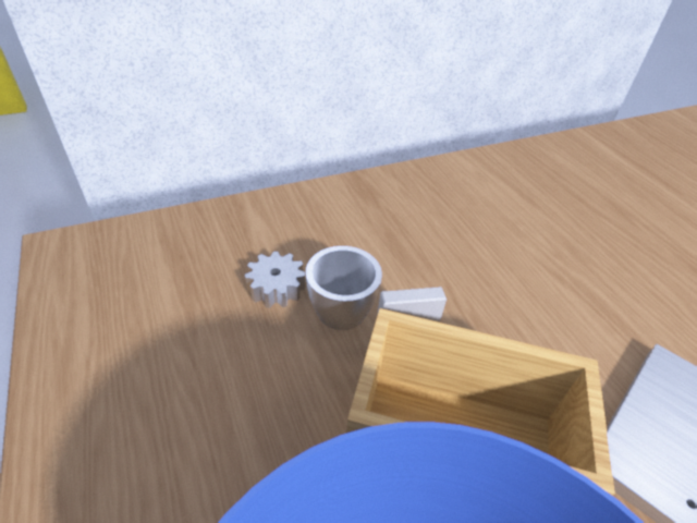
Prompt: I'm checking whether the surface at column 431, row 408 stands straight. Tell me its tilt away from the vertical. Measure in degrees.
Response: Approx. 90 deg

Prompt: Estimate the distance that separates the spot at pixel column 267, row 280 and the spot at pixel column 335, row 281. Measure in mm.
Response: Approx. 47 mm

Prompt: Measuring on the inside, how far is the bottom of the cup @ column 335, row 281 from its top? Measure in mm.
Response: Approx. 35 mm

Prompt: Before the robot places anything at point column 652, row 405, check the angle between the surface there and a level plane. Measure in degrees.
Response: Approx. 0 deg

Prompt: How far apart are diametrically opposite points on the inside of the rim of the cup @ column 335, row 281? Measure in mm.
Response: Approx. 41 mm

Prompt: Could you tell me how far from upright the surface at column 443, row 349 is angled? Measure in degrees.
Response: Approx. 0 deg

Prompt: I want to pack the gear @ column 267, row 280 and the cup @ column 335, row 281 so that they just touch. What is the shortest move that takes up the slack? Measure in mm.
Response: Approx. 10 mm

